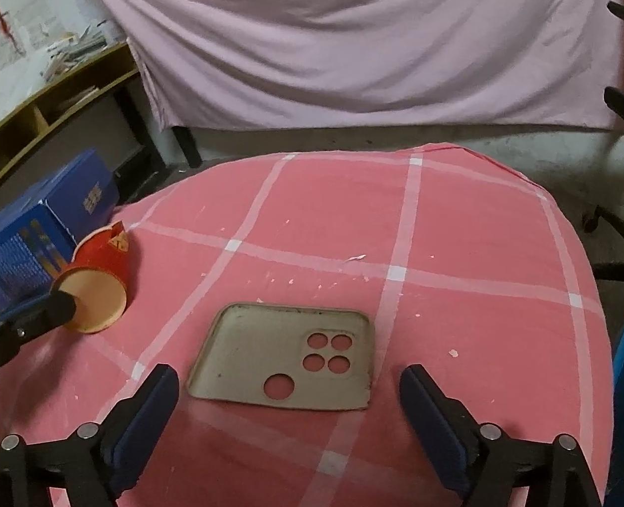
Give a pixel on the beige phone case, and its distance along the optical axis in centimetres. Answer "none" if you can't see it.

[288, 357], 13 cm

